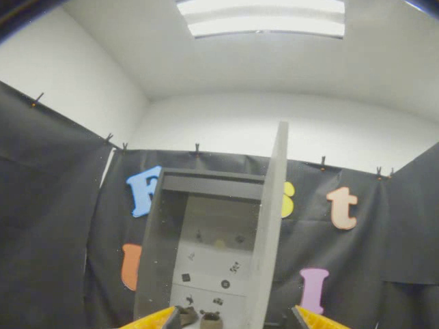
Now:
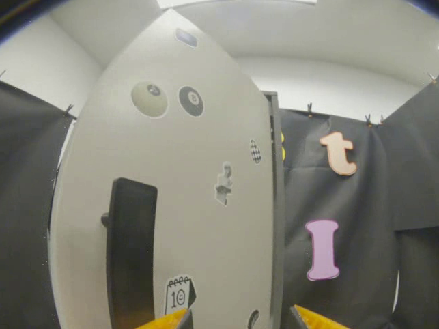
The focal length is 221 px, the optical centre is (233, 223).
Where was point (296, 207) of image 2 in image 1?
[294, 255]
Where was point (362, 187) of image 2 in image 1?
[359, 239]
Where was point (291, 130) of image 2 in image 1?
[302, 183]
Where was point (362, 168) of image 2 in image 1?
[363, 222]
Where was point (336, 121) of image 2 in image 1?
[346, 174]
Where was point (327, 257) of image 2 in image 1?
[314, 299]
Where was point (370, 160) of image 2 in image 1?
[372, 213]
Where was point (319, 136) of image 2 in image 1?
[327, 190]
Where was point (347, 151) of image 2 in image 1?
[351, 206]
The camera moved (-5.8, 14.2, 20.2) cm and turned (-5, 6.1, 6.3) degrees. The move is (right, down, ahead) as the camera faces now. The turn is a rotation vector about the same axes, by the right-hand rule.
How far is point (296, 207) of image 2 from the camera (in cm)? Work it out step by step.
In image 1: (294, 255)
Lens distortion: too large to triangulate
Depth by eye ≈ 93.9 cm
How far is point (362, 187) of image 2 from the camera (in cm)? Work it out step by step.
In image 1: (359, 239)
Lens distortion: too large to triangulate
Depth by eye ≈ 90.7 cm
